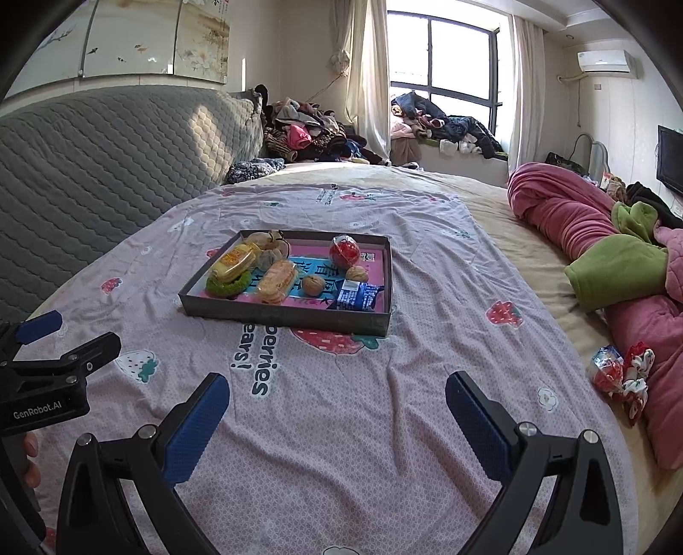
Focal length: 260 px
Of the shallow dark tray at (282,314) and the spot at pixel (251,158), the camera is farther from the spot at pixel (251,158).
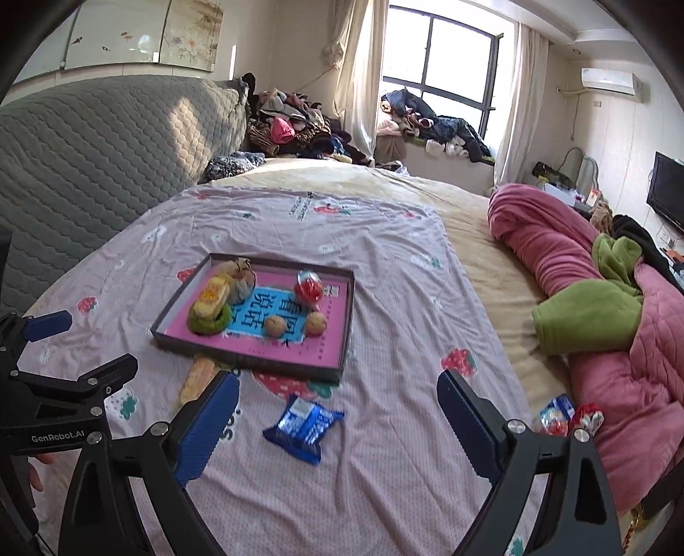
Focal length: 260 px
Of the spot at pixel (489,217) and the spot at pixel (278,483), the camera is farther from the spot at pixel (489,217).
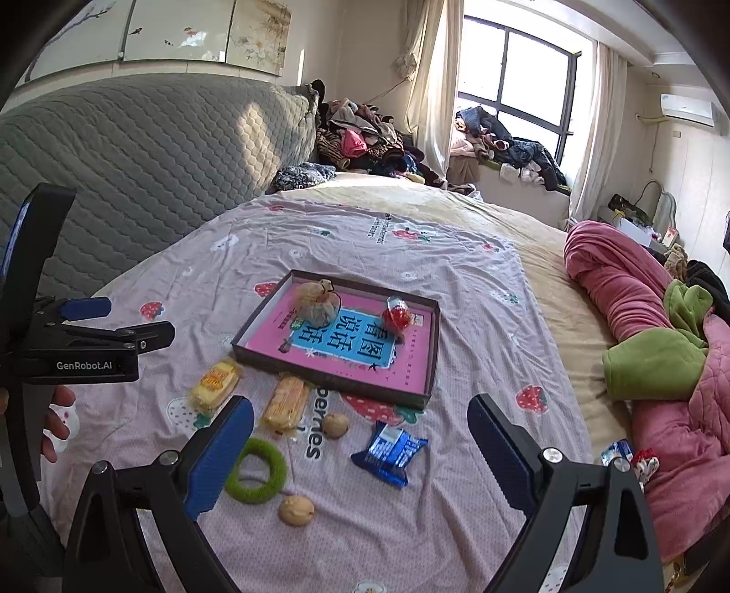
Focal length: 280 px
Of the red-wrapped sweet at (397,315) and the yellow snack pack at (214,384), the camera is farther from the red-wrapped sweet.
